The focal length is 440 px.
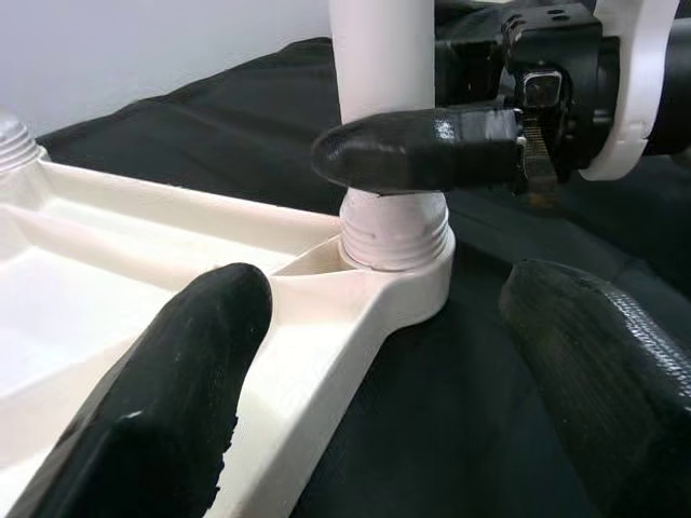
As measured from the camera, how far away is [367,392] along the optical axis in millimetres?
182

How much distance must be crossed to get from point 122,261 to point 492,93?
0.701ft

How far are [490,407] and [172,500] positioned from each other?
0.450 ft

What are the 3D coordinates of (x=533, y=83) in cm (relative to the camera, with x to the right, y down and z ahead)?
(6.0, -5.7, 14.4)

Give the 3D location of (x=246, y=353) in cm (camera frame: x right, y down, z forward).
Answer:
(-2.1, 2.0, 8.8)

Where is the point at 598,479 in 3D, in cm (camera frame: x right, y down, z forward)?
(3.9, 3.5, 6.8)

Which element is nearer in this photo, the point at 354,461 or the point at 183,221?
the point at 354,461

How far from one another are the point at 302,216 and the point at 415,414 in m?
0.107

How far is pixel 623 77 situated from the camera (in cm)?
13.5

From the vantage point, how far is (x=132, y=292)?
236mm

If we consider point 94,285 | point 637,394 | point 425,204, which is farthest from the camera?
point 94,285

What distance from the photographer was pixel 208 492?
0.069 metres

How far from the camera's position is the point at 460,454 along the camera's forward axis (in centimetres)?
15.7

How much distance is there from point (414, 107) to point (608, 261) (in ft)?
0.461

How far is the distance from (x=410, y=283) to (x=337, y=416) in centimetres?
6.2

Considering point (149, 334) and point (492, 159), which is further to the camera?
point (492, 159)

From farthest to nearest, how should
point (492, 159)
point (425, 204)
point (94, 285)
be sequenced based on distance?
point (94, 285)
point (425, 204)
point (492, 159)

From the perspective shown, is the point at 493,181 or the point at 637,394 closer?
the point at 637,394

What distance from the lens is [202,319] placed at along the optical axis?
0.072m

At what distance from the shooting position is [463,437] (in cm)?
16.2

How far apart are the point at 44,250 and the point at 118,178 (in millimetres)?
70

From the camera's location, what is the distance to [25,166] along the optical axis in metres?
0.294

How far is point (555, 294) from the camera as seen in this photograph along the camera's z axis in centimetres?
7.9
